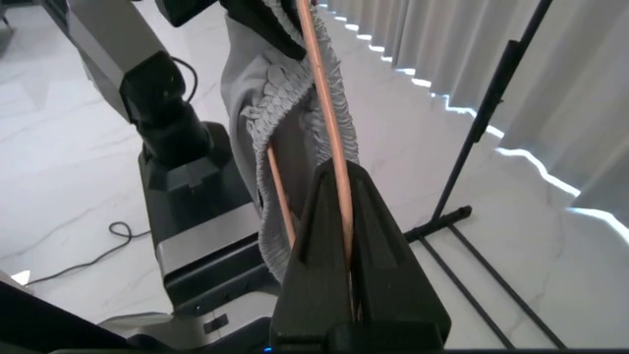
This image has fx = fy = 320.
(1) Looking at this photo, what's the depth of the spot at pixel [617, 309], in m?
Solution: 1.02
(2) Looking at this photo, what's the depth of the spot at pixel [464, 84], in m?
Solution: 1.64
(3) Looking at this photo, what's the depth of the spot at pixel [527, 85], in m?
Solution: 1.33
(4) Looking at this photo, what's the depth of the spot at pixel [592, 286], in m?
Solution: 1.07
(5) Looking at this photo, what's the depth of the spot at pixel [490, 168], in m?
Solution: 1.45
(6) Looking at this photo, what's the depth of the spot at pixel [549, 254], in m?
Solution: 1.16
